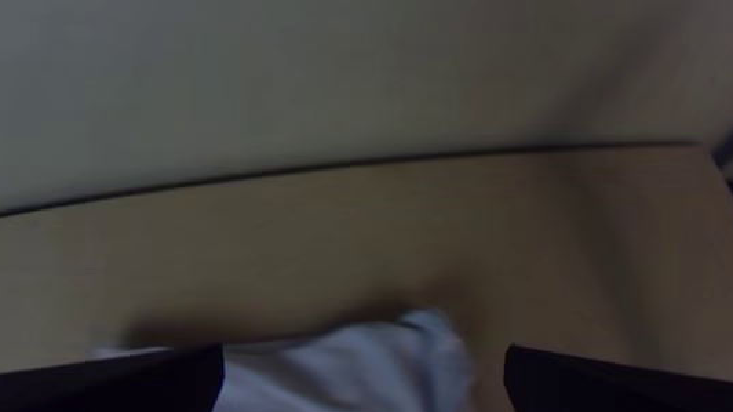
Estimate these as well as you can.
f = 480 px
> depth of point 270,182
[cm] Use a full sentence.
The distance from the camera to point 270,182 comes out to 50.2 centimeters.
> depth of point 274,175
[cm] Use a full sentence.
The distance from the camera to point 274,175 comes out to 51.1 centimeters.
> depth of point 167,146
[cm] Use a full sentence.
The distance from the camera to point 167,146 comes out to 43.1 centimeters.
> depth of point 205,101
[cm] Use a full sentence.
The distance from the camera to point 205,101 comes out to 39.9 centimeters.
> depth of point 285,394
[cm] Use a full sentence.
The distance from the camera to point 285,394 comes out to 37.7 centimeters.
